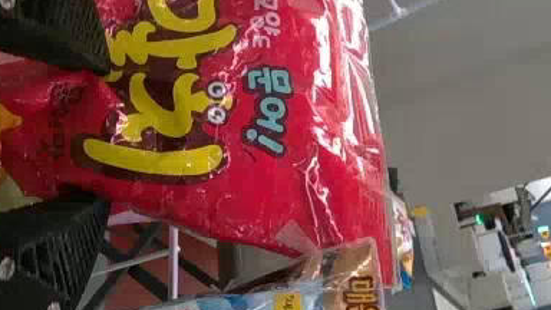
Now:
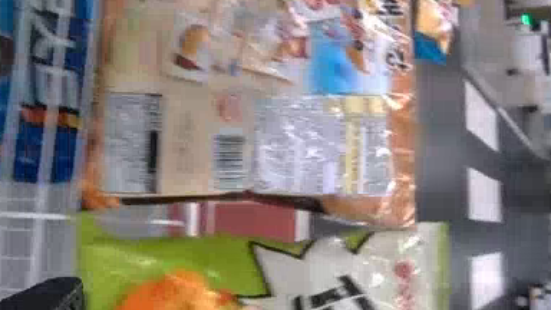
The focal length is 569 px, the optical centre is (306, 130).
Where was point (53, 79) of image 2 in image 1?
out of view
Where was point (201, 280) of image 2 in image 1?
out of view
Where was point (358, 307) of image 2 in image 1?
out of view
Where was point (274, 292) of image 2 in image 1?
out of view
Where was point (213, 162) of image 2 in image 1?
out of view
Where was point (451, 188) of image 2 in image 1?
out of view
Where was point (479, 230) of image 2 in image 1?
out of view
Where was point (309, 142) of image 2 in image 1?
out of view
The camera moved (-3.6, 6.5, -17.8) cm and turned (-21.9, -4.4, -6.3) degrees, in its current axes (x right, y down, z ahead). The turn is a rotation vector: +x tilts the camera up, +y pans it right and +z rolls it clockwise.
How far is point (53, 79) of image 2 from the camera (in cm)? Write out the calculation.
In image 1: out of view, so can't triangulate
Depth ≈ 38.4 cm
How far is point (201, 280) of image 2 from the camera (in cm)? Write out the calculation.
In image 1: out of view, so can't triangulate
Depth ≈ 32.6 cm
